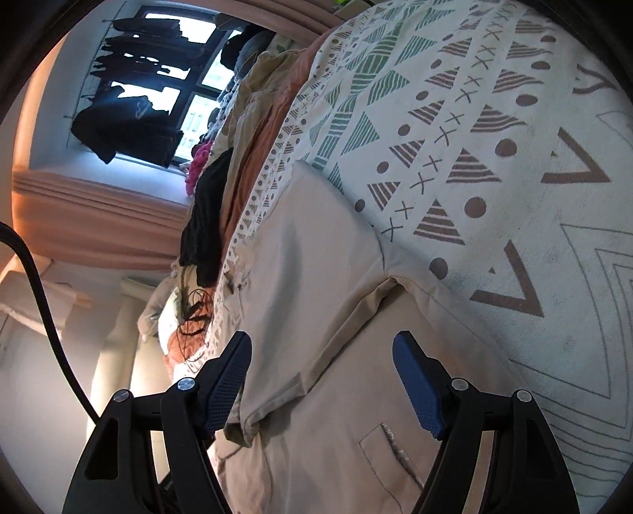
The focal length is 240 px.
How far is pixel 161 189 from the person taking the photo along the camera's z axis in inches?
55.37

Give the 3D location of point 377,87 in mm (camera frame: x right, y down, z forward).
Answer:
(75, -238, 240)

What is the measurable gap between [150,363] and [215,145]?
4.549 feet

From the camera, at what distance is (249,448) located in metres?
0.32

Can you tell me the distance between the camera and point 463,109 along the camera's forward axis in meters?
0.13

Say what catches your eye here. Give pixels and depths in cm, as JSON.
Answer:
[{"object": "bedspread", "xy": [494, 118], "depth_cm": 10.8}]

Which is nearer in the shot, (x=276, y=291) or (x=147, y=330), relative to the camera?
(x=276, y=291)

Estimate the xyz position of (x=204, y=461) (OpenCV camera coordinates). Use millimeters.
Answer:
(-29, 48, 43)

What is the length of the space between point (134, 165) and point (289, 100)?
5.970ft

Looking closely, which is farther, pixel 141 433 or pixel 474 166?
pixel 474 166

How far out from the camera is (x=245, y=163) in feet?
2.41

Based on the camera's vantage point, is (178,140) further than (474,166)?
Yes

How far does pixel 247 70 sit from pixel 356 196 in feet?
4.97

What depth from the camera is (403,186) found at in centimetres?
18.3

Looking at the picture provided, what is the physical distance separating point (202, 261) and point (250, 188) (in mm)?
315

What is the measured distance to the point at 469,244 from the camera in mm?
123

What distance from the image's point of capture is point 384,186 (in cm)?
20.3

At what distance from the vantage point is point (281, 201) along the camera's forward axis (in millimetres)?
415
